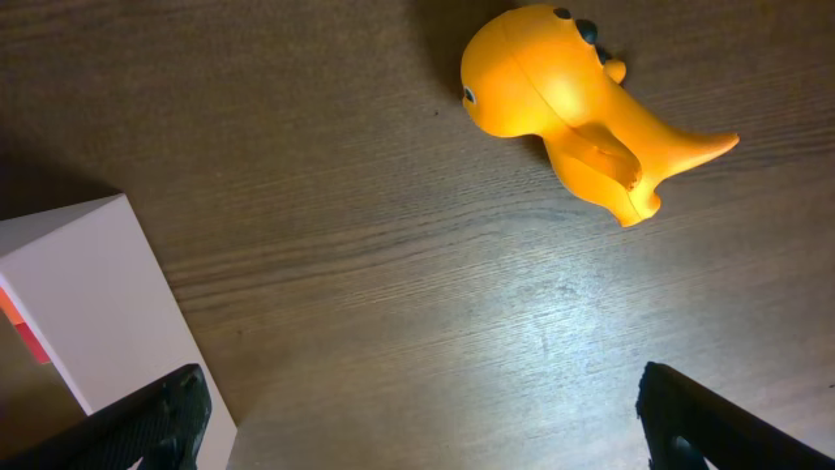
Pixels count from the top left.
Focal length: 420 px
> What is the forward (approach-axis) distance from the jaw tips to the orange toy at (543, 90)?
A) 47.2cm
B) 25.7cm
C) 86.8cm
D) 14.0cm
D) 14.0cm
> How should I move, left or right, to get my gripper in line with the orange toy at (543, 90)?
A) right
B) left
A) right
> To point directly at the orange toy at (543, 90), which way does the arm need to shift in the wrist camera view, upward or downward?
A) down
B) up
B) up
